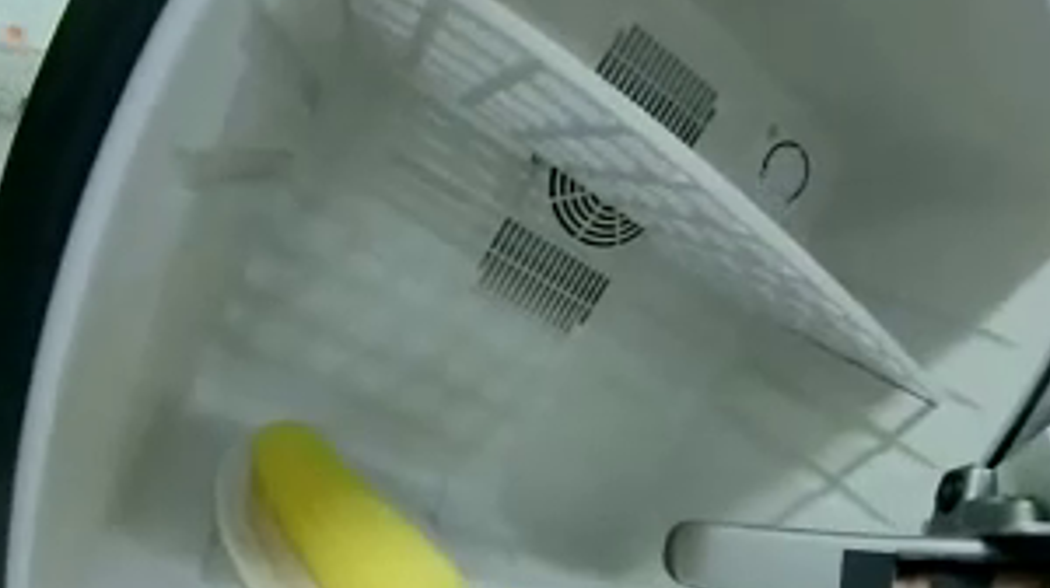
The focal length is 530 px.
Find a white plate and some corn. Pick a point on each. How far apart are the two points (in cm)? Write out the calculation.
White plate: at (253, 579), depth ≈ 22.6 cm
Corn: at (355, 530), depth ≈ 24.2 cm
Difference in the image plane ≈ 5.2 cm
Depth difference = 24.2 − 22.6 = 1.6 cm
Straight-line distance = √(difference in the image plane² + depth difference²) = √(5.2² + 1.6²) = 5.4 cm
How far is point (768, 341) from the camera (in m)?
0.38
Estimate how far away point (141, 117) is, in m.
0.09
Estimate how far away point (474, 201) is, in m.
0.32
